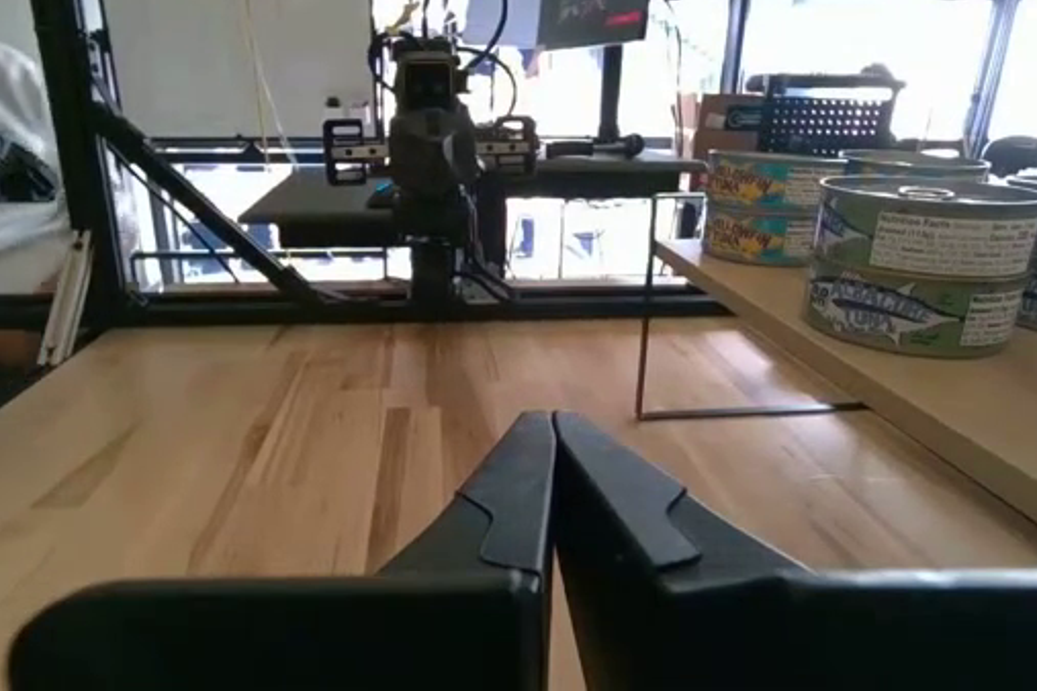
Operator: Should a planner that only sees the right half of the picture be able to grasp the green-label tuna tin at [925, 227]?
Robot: yes
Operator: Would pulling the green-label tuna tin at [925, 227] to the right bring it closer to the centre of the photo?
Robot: no
